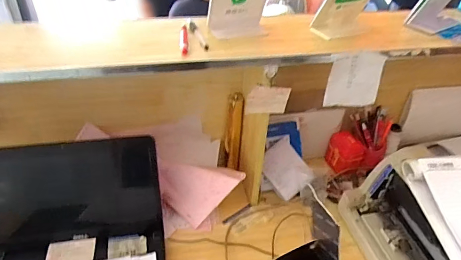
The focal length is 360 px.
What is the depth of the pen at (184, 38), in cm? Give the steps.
Opposite edges: (184, 24), (184, 56)
True size across the line of sight ≈ 5.8 cm
Apparent size = 56 − 24 = 32 px
Depth = focal length × true size ÷ apparent size = 360 × 5.8 ÷ 32 = 65.2 cm
